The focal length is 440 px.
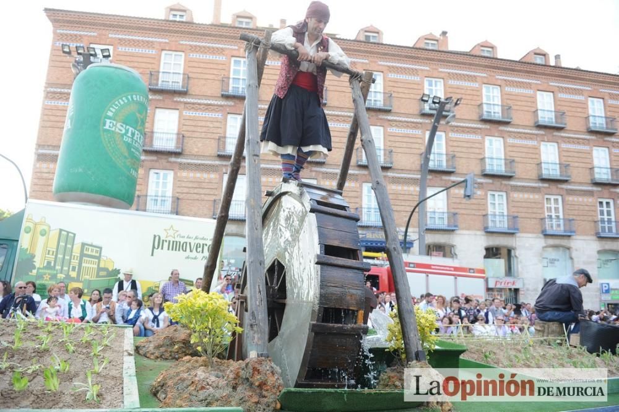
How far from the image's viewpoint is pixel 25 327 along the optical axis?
12.7 feet

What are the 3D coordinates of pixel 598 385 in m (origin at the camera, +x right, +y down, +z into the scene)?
(2.62, 1.63, 4.01)

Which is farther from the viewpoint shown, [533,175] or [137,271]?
[533,175]

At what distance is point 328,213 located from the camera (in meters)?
3.38

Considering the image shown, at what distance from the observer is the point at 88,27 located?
2528 cm

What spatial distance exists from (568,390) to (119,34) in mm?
27807

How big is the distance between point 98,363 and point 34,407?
0.84 meters

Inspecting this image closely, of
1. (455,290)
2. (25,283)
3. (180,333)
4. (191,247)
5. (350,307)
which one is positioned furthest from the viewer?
(455,290)

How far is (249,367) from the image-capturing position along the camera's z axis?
2.55m

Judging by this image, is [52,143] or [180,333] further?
[52,143]

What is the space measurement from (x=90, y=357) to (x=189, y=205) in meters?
22.0

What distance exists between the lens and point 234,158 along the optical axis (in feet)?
14.9

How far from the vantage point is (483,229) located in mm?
26891

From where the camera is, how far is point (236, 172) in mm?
4637

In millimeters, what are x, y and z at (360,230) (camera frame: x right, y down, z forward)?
(2981, 1428, 25828)

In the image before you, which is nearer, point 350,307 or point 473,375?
point 350,307

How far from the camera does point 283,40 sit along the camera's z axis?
391 centimetres

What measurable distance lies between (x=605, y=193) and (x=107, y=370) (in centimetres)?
3434

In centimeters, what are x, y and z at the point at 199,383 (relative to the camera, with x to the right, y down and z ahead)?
(-64, 103, 258)

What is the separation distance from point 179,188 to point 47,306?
16812 mm

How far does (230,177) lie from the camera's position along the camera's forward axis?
4.64 meters

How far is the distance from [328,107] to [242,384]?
83.5 ft

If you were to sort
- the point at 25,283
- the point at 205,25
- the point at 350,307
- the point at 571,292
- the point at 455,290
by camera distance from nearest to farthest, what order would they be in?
the point at 350,307 → the point at 571,292 → the point at 25,283 → the point at 455,290 → the point at 205,25
